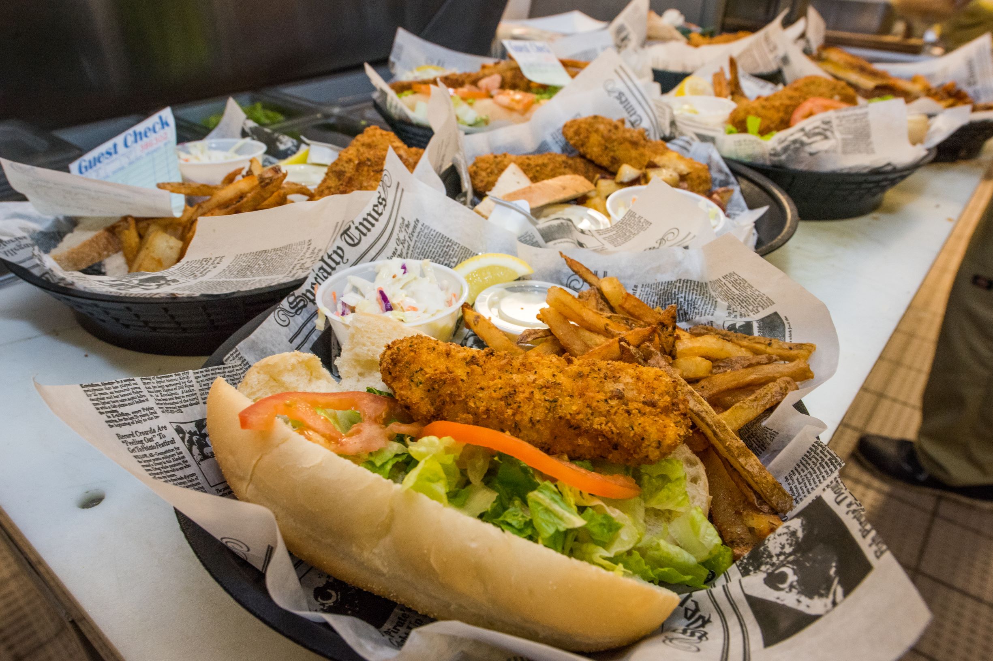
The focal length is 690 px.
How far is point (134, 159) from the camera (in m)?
0.481
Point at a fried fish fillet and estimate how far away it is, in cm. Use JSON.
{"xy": [540, 398], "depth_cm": 27.1}
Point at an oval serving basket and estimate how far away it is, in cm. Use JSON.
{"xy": [836, 188], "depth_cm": 55.5}
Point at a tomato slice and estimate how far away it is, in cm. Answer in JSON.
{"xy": [537, 459], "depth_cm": 25.8}
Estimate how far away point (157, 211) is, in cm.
41.0
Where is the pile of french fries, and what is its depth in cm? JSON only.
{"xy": [701, 377], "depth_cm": 31.6}
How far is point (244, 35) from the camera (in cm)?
71.9
